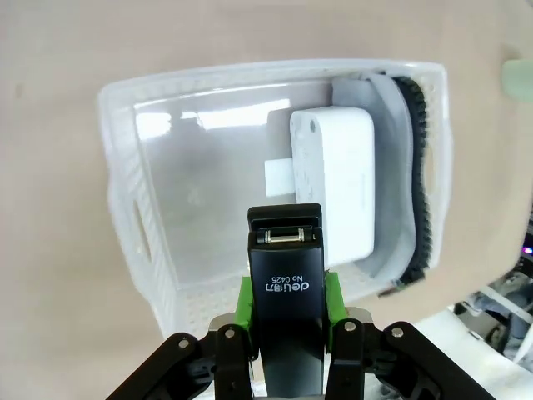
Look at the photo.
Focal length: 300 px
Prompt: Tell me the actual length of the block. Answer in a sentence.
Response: Physically, the block is about 13.2 cm in length.

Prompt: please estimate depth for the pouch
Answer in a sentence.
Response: The z-distance from the camera to the pouch is 20.8 cm.

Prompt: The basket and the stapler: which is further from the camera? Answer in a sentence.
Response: Of the basket and the stapler, the one sitting further away is the basket.

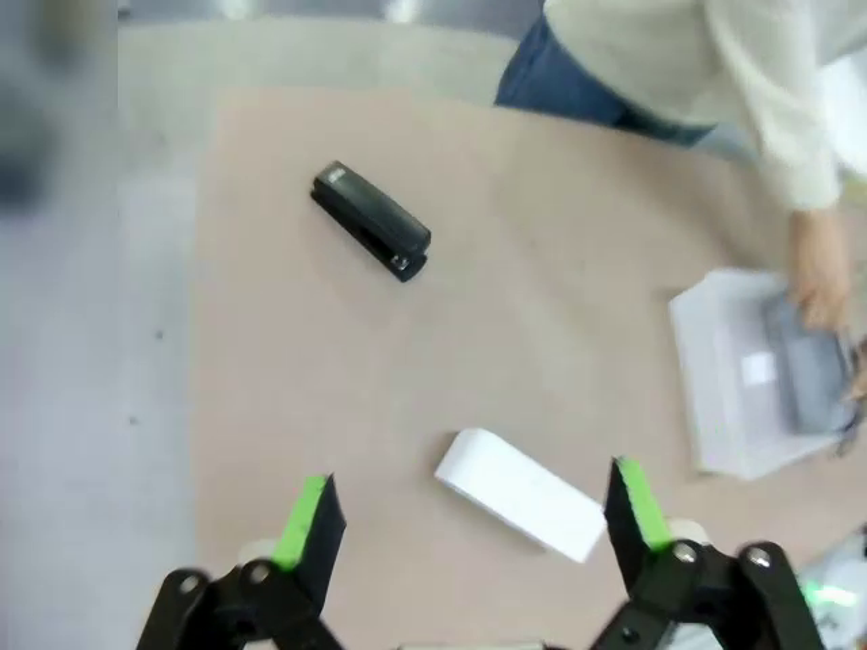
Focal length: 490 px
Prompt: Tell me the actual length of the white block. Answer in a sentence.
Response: Physically, the white block is about 14.2 cm in length.

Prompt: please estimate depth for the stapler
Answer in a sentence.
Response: The z-distance from the camera to the stapler is 38.8 cm.

